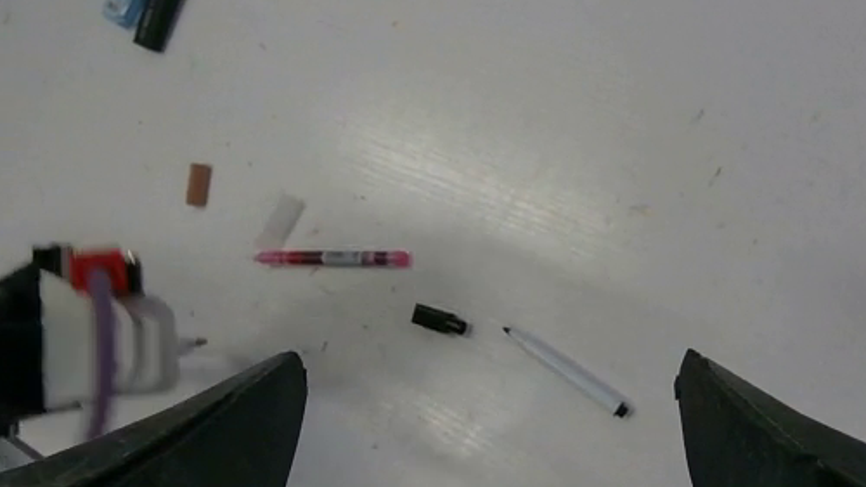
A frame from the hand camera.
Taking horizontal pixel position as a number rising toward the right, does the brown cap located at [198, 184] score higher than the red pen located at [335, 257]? no
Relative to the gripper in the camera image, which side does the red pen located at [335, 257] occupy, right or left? left
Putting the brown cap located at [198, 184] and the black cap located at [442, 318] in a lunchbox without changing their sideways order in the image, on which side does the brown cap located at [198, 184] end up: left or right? left
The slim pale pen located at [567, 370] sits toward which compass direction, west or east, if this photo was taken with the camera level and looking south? west
